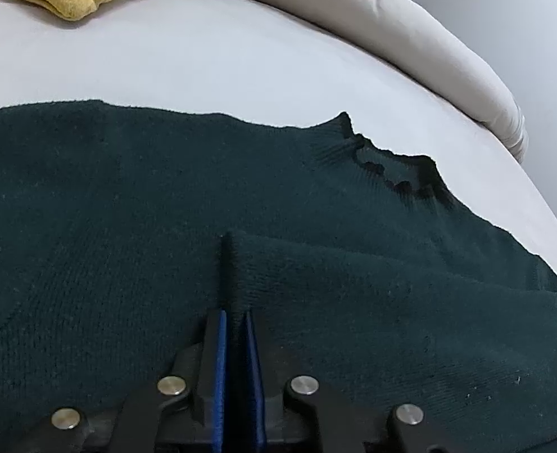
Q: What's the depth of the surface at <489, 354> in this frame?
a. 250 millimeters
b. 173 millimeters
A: b. 173 millimeters
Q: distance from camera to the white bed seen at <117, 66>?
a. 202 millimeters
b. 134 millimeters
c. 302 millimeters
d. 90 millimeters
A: a. 202 millimeters
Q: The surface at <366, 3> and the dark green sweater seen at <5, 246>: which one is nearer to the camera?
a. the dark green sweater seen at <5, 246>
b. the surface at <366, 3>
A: a. the dark green sweater seen at <5, 246>
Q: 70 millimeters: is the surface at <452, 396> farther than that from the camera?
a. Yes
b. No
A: a. Yes
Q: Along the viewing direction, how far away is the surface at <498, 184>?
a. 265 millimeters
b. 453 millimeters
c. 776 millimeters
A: b. 453 millimeters
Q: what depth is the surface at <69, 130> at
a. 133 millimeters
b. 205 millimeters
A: a. 133 millimeters
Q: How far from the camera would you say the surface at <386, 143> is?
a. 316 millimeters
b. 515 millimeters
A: a. 316 millimeters
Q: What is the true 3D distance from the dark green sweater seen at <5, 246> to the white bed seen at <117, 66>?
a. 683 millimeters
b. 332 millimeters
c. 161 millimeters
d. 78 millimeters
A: c. 161 millimeters
